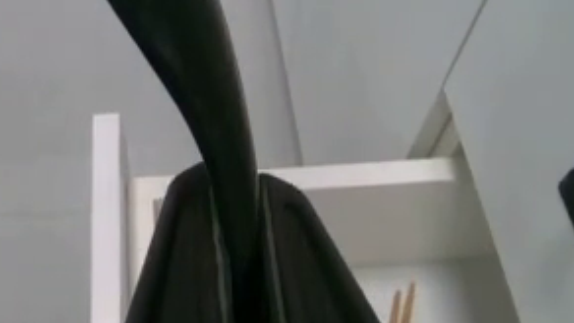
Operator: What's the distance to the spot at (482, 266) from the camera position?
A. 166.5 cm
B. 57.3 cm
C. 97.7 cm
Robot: B
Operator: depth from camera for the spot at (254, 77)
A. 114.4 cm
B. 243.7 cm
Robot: A
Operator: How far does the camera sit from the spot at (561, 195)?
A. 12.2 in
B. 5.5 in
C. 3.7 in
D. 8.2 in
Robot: A
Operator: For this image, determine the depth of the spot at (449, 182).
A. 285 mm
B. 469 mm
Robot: B
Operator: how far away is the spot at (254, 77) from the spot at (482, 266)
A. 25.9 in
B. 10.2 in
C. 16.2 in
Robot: A
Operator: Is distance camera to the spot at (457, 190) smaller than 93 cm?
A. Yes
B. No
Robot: A
